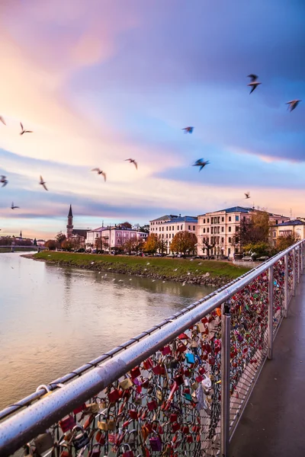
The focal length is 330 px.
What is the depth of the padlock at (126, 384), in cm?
145.6
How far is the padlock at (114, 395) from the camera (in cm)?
141.9
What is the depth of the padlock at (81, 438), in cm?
133.4
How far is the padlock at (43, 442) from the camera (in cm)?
105.1
